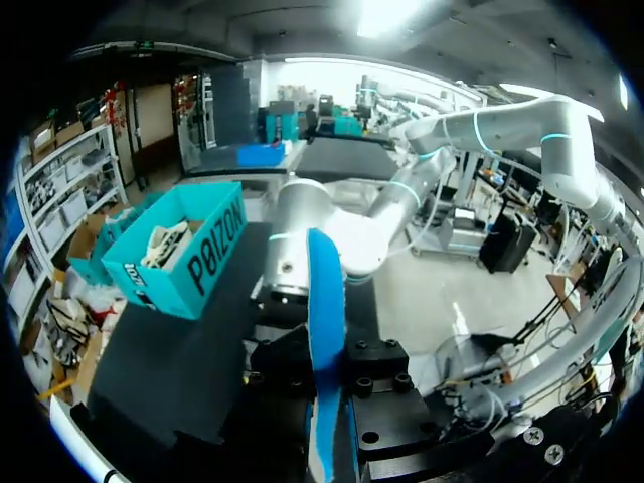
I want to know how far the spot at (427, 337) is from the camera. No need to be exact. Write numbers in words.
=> one hundred nineteen centimetres
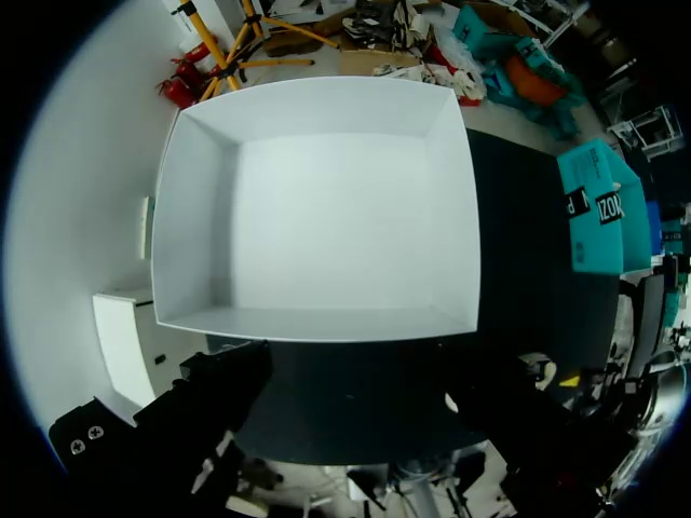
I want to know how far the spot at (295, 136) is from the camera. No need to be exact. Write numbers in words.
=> thirty-four centimetres
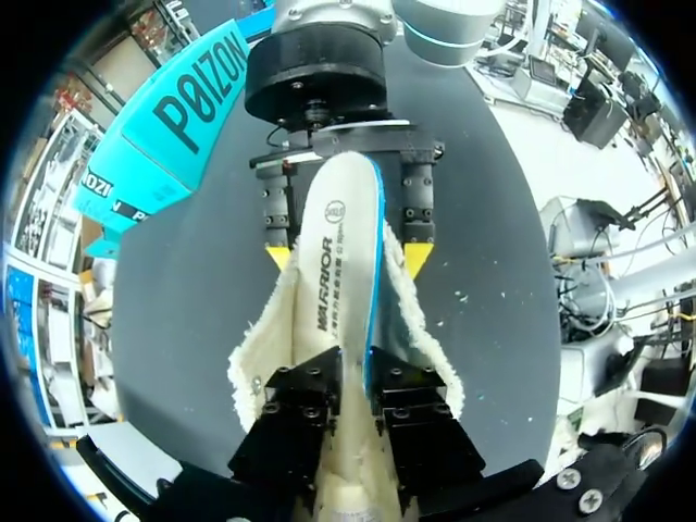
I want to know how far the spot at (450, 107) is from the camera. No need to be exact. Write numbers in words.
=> twenty-two centimetres
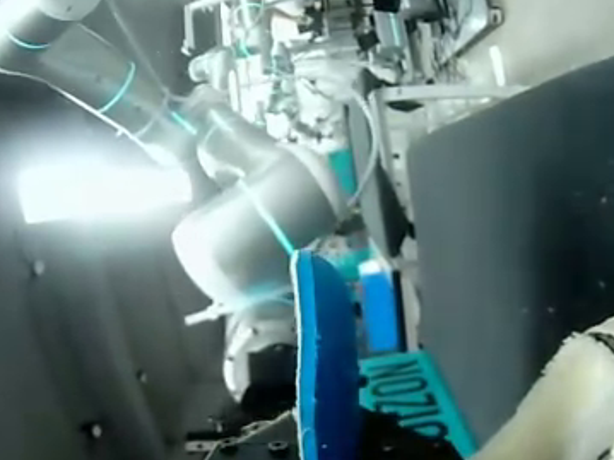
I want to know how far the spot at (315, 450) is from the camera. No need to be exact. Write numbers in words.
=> eight centimetres
